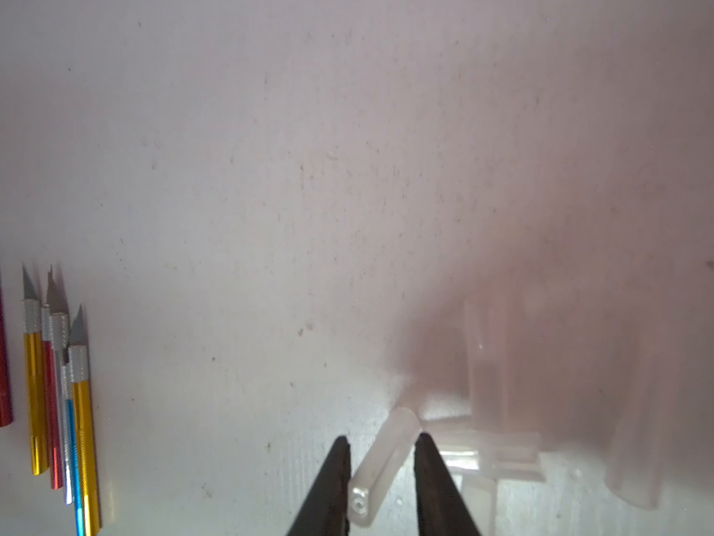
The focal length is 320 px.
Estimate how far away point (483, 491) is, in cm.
11.5
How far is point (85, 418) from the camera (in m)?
0.20
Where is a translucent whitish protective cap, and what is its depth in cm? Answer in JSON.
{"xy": [370, 482], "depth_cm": 10.3}
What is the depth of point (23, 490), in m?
0.24
